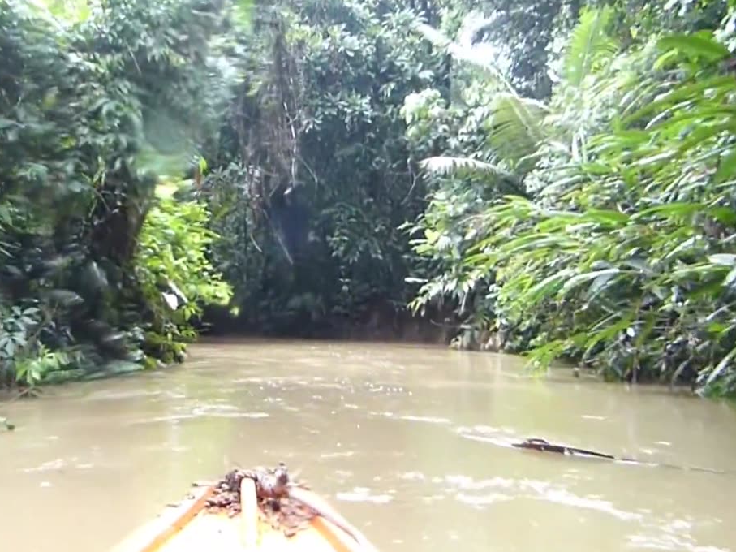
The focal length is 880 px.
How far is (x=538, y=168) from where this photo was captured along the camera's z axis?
400 inches

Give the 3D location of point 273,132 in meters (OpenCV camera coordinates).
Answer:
(-1.28, -1.93, 11.79)

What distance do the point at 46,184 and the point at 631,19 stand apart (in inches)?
174

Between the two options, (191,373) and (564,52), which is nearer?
(191,373)

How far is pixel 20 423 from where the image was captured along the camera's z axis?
4503mm

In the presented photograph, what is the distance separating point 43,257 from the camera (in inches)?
265

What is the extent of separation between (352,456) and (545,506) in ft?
3.37

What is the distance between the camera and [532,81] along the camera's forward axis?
13391 mm

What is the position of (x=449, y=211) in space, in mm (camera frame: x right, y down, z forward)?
(1069, -844, 11543)

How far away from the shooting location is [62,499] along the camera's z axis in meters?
2.91

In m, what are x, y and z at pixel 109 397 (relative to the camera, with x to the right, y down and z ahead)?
(-1.66, 0.78, 5.57)

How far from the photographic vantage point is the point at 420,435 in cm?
429

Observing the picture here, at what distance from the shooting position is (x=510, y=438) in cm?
422

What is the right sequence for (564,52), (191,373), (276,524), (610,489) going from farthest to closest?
(564,52) → (191,373) → (610,489) → (276,524)

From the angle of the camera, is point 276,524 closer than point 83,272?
Yes

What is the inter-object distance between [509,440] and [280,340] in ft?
32.8

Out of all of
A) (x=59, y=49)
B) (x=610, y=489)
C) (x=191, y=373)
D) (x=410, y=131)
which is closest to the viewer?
(x=610, y=489)

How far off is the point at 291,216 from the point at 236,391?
9368mm

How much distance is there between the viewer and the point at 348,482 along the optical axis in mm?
3204

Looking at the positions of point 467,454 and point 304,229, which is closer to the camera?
point 467,454

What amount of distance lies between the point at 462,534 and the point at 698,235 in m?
2.10

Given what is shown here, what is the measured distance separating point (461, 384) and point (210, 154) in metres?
3.95

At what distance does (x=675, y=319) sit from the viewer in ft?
17.9
